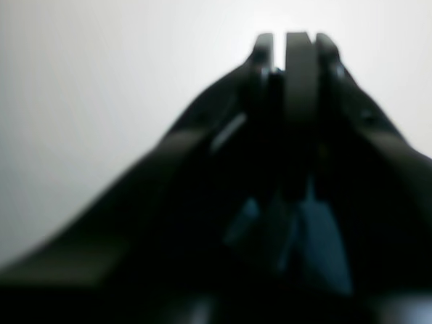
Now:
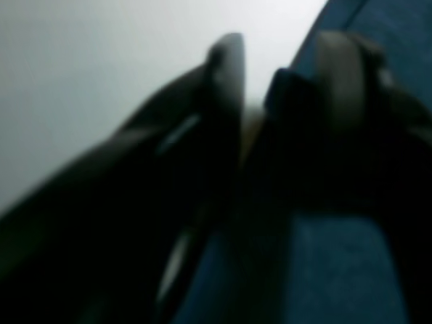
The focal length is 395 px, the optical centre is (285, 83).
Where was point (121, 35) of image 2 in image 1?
[46, 173]
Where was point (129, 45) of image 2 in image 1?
[53, 181]
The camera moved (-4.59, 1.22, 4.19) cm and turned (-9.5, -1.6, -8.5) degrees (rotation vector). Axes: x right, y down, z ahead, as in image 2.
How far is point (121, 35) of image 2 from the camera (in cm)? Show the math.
In image 1: (46, 173)
Lens distortion: small
With the camera's turn undone = (46, 173) rotated by (9.5, 1.6, 8.5) degrees = (59, 71)
Parallax in x = 59 - 121 = -62 px
Pixels from centre = 59 - 285 = -226 px
Depth = (focal length * move right - pixels from centre * move ahead) / parallax = (395 * (-4.59) - (-226) * 4.19) / (-62) = (-1813.05 - (-946.94)) / (-62) = -866.11 / (-62) = 14.0 cm
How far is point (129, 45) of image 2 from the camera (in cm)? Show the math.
In image 1: (53, 181)
Lens distortion: small
With the camera's turn undone = (53, 181) rotated by (9.5, 1.6, 8.5) degrees = (65, 80)
Parallax in x = 65 - 129 = -64 px
Pixels from centre = 65 - 285 = -220 px
Depth = (focal length * move right - pixels from centre * move ahead) / parallax = (395 * (-4.59) - (-220) * 4.19) / (-64) = (-1813.05 - (-921.8)) / (-64) = -891.25 / (-64) = 13.9 cm
